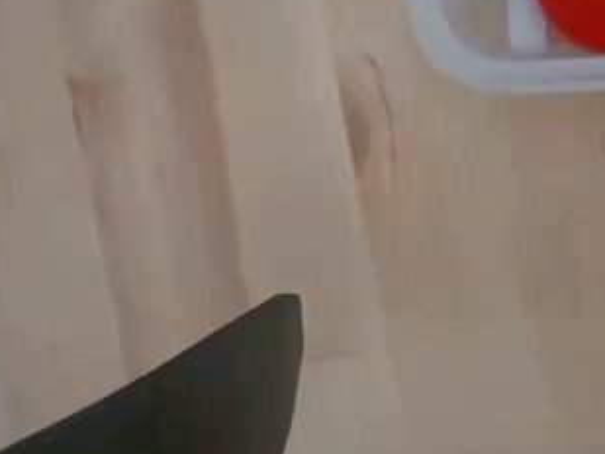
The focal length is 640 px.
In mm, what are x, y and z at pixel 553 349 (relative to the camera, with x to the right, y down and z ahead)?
(83, 41, 200)

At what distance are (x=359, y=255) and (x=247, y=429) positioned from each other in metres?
0.13

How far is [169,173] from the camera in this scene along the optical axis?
0.23 meters

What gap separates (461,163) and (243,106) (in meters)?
0.07

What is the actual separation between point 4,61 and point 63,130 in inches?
1.24

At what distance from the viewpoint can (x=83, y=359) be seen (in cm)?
23.7

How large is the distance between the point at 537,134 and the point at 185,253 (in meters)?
0.12

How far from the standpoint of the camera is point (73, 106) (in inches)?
9.11

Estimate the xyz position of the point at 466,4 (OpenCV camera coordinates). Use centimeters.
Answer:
(5.4, -7.3, 19.9)

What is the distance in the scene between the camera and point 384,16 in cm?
20.6

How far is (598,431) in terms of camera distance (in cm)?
19.9

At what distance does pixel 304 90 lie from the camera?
0.21 m

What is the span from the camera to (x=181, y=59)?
8.74 inches

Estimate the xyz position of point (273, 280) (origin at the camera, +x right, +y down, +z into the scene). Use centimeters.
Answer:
(-0.9, 1.8, 22.0)

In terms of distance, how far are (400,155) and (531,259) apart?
0.06m

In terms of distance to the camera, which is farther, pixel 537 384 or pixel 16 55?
pixel 16 55

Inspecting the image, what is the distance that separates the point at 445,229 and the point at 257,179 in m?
0.07

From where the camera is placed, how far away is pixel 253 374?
0.08 metres

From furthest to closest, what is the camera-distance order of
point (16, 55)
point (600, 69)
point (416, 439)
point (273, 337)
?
1. point (16, 55)
2. point (416, 439)
3. point (600, 69)
4. point (273, 337)

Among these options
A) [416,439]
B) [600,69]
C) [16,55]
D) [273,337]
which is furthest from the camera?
[16,55]

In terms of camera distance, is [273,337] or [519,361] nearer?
[273,337]

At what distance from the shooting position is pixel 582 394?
19.9cm

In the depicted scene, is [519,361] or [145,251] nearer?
[519,361]
